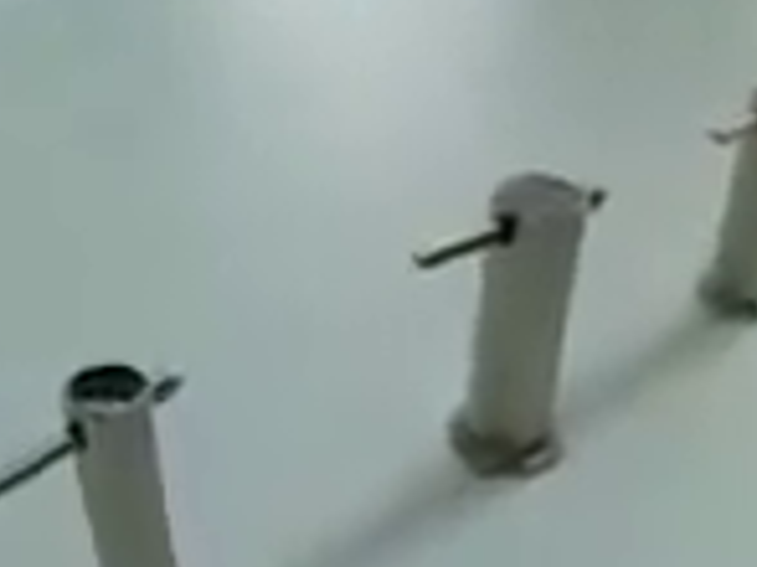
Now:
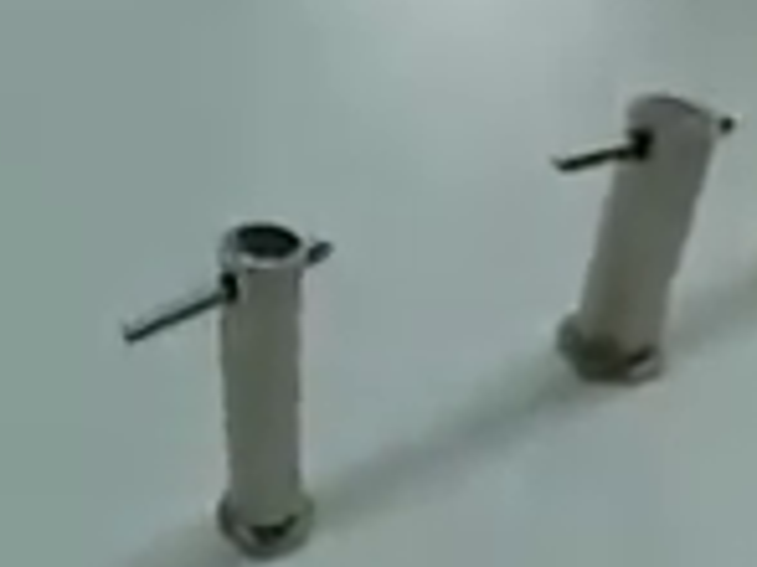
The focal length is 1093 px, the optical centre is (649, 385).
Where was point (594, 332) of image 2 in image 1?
[484, 425]
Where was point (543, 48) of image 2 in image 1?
[423, 126]
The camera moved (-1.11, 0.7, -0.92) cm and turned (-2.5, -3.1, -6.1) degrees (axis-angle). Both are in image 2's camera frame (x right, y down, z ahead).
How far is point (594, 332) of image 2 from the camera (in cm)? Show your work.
Match in image 1: (484, 425)
Lens distortion: small
With the camera's turn undone = (484, 425) rotated by (2.5, 3.1, 6.1) degrees = (543, 363)
Parallax in x = 543 − 594 = -51 px
Pixels from centre = 543 − 649 = -106 px
Depth = (focal length × move right − pixels from centre × move ahead) / parallax = (1093 × (-1.11) − (-106) × (-0.92)) / (-51) = (-1213.23 − 97.52) / (-51) = -1310.75 / (-51) = 25.7 cm
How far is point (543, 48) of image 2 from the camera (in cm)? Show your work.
Match in image 1: (423, 126)
Lens distortion: too large to triangulate
Depth ≈ 40.1 cm
